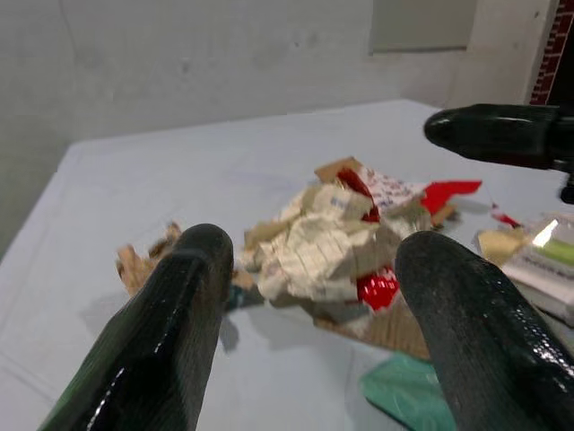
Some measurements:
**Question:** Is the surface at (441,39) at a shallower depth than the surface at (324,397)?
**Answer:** No

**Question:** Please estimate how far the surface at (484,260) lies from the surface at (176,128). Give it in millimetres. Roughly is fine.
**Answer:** ~847 mm

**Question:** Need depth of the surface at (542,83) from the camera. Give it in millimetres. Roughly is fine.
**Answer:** ~1033 mm

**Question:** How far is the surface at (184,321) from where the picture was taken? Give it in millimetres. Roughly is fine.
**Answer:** ~63 mm

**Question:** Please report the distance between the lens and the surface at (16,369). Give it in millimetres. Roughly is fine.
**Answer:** ~213 mm

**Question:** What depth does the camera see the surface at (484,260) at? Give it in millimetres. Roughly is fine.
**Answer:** ~78 mm

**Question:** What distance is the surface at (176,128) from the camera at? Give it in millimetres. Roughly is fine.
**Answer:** ~840 mm

